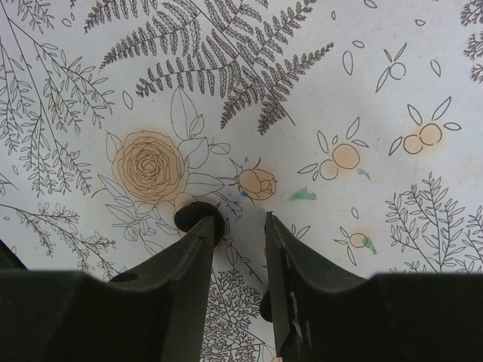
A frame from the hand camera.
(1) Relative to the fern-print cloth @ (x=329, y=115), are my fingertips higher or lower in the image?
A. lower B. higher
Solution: A
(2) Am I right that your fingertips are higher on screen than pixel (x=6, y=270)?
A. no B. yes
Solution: B
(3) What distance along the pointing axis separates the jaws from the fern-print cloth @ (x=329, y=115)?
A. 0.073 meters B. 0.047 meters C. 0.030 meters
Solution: C
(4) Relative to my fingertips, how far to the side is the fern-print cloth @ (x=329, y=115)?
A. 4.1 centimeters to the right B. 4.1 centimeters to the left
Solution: A
